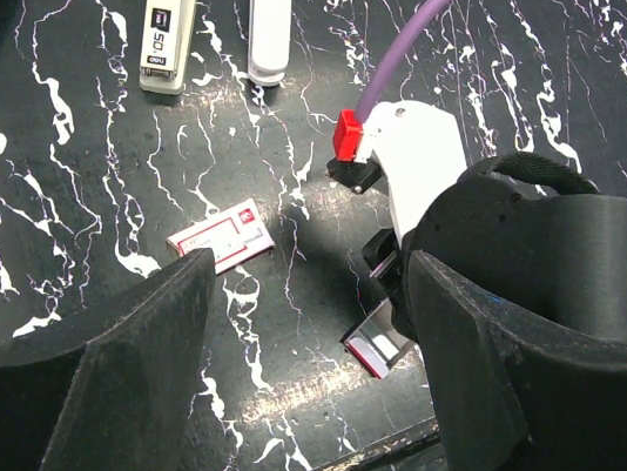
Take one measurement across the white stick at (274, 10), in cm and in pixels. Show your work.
Physical span ≈ 3.2 cm
Endpoints: (249, 9), (291, 11)
Span in pixels = √((291 - 249)² + (11 - 9)²) = 42 px
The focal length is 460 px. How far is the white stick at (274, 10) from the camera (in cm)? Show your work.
Depth = focal length × physical span / span in pixels = 460 × 3.2 / 42 = 35.0 cm
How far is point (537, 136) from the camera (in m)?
0.431
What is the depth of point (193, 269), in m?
0.129
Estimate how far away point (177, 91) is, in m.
0.355
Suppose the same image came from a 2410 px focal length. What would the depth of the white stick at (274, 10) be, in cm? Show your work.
Depth = focal length × physical span / span in pixels = 2410 × 3.2 / 42 = 183.6 cm
